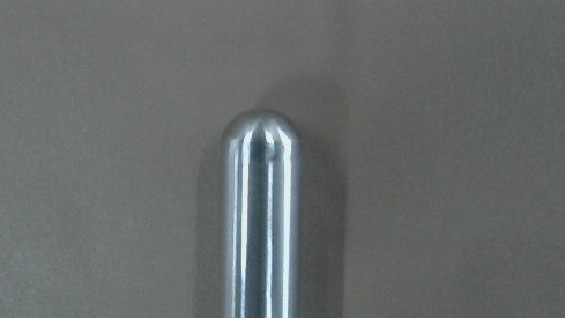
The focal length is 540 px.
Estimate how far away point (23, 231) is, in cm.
18.1
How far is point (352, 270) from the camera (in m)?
0.162
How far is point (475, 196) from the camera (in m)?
0.155
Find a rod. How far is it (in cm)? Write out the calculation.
Location: (260, 140)
Edges: (226, 242), (295, 243)
Size in the image = √((295 - 226)² + (243 - 242)²) = 69 px
Actual size ≈ 2.0 cm
Distance from the camera = focal length · actual size / size in the image = 540 · 2.0 / 69 = 15.7 cm
